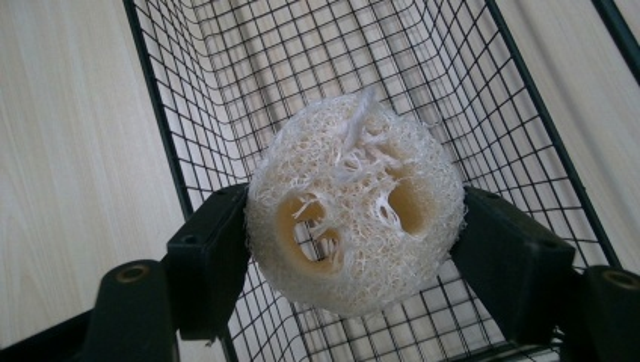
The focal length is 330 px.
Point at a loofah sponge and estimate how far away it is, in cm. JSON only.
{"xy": [356, 177], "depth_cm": 7.7}
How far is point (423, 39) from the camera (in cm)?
21.0
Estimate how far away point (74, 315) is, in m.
0.21
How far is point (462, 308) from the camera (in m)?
0.19
